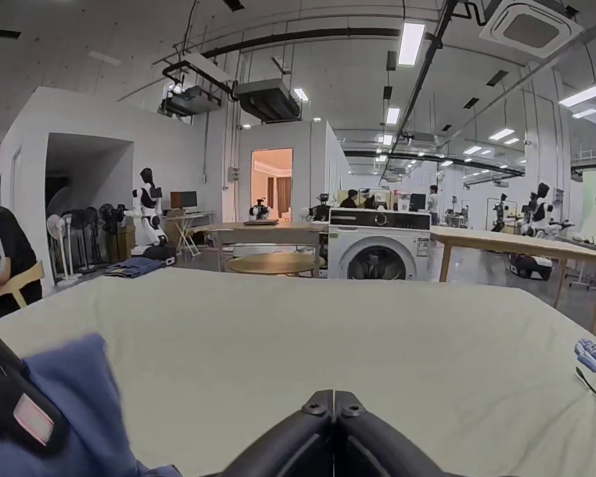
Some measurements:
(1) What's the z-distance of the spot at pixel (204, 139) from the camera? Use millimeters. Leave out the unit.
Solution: 6148
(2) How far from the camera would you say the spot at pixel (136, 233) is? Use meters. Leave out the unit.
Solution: 4.607
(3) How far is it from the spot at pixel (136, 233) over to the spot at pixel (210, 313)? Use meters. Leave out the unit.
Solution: 4.971
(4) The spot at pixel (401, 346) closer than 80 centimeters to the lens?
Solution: Yes
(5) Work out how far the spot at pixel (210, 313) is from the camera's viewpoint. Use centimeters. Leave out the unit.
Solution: 68.2
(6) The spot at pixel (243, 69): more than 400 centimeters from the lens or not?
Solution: Yes
